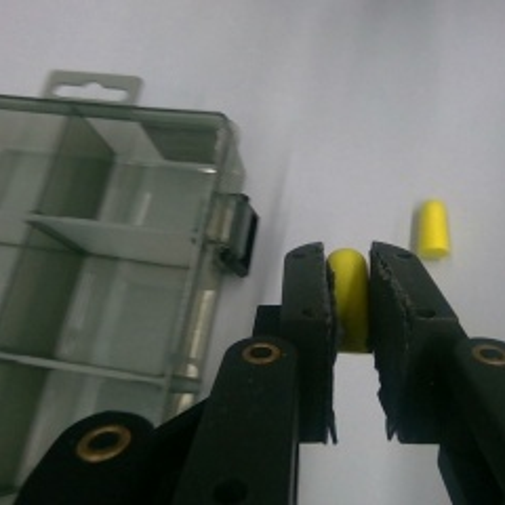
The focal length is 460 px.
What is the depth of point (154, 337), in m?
0.187
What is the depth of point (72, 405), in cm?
18.0
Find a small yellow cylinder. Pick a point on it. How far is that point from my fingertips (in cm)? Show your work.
Where the fingertips would meet: pixel (346, 283), depth ≈ 11.4 cm
Small yellow cylinder: pixel (346, 259), depth ≈ 9.3 cm
Forward = object depth - fingertip depth = 9.3 - 11.4 = -2.1 cm
Right of the fingertips ≈ -0.2 cm
Down from the fingertips ≈ -0.6 cm
Distance = √(forward² + right² + down²) = √((-2.1)² + (-0.2)² + (-0.6)²) = 2.2 cm
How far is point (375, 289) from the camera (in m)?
0.089
